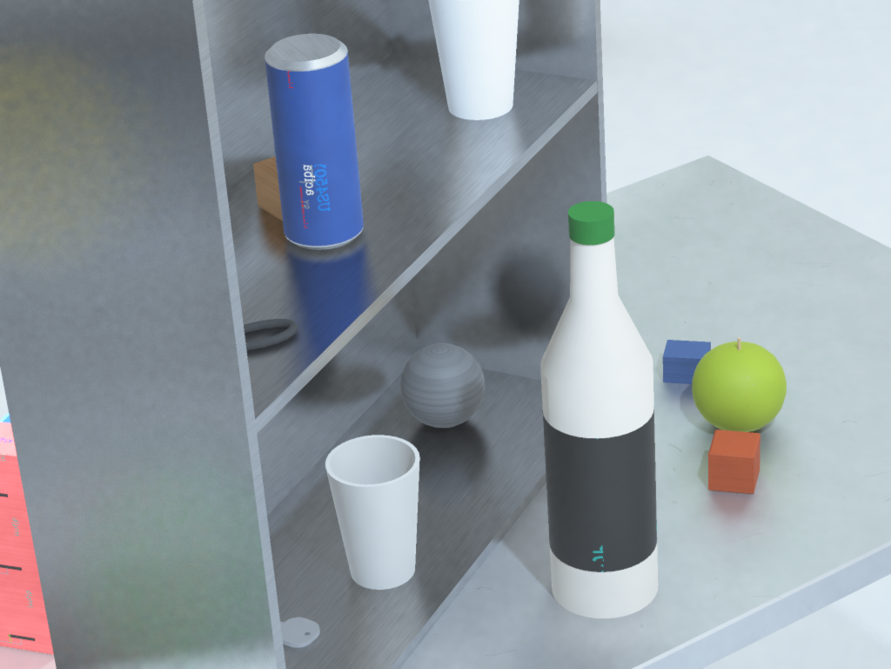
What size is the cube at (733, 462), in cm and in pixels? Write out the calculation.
True size ≈ 4.6 cm
Opposite edges: (731, 491), (736, 431)
Size in pixels = √((736 - 731)² + (491 - 431)²) = 60 px
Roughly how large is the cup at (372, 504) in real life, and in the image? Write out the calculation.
True size ≈ 10.9 cm
Opposite edges: (372, 435), (372, 588)
Size in pixels = 588 - 435 = 153 px
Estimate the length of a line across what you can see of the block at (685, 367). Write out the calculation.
True size ≈ 3.5 cm
Opposite edges: (685, 383), (687, 341)
Size in pixels = √((687 - 685)² + (383 - 341)²) = 42 px
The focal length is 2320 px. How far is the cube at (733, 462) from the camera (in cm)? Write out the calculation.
Distance = focal length · true size / size in pixels = 2320 · 4.6 / 60 = 177.9 cm
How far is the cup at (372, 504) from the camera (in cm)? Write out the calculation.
Distance = focal length · true size / size in pixels = 2320 · 10.9 / 153 = 165.3 cm
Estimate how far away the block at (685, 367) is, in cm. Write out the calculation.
Distance = focal length · true size / size in pixels = 2320 · 3.5 / 42 = 193.3 cm
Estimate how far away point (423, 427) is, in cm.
184.4
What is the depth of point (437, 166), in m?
1.624
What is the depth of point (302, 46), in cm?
148.1
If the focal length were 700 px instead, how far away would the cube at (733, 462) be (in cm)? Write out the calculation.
Distance = focal length · true size / size in pixels = 700 · 4.6 / 60 = 53.7 cm
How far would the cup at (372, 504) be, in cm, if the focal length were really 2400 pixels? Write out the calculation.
Distance = focal length · true size / size in pixels = 2400 · 10.9 / 153 = 171.0 cm
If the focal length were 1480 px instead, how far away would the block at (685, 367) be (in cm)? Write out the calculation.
Distance = focal length · true size / size in pixels = 1480 · 3.5 / 42 = 123.3 cm
